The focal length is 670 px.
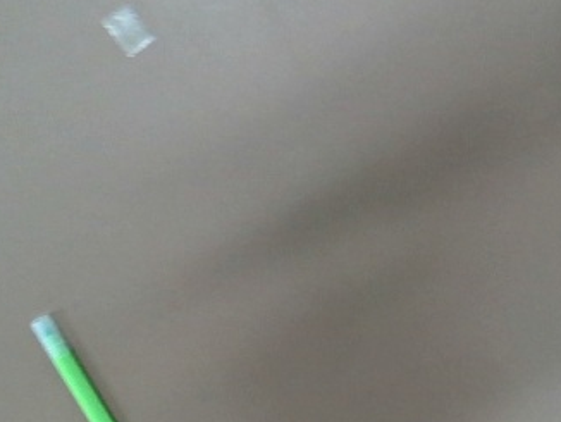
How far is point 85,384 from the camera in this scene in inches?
22.51

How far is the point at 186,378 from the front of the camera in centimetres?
57.3

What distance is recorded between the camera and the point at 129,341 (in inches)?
22.19

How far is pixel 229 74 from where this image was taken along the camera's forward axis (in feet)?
1.61

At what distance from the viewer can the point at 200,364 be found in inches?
22.36

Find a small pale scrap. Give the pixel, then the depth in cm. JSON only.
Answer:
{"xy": [128, 31], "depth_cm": 48.6}

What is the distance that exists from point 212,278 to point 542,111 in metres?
0.29

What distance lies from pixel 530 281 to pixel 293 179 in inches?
8.38

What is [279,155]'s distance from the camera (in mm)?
508

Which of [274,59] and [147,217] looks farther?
[147,217]

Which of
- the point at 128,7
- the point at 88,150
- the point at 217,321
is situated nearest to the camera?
the point at 128,7

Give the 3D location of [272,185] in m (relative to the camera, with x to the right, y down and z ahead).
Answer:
(-0.005, -0.019, 0.516)

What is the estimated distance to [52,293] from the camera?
21.77 inches

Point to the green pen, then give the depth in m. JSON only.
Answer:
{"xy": [78, 383], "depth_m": 0.570}

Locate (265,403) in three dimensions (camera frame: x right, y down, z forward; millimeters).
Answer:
(-12, 167, 577)

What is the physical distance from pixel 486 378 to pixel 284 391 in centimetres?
17.5

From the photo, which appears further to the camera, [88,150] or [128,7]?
[88,150]

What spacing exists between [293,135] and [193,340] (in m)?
0.19

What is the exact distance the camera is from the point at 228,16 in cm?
47.9
